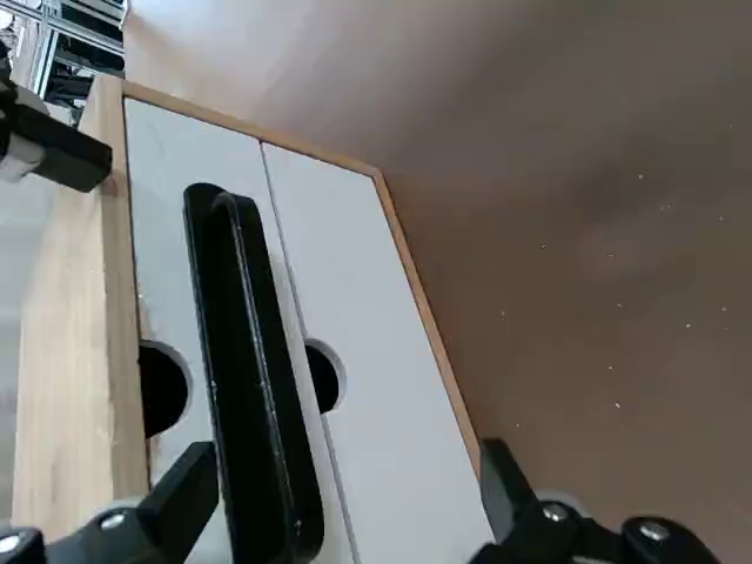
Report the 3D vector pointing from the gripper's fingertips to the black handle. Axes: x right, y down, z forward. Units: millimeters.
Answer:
(-46, -10, 36)
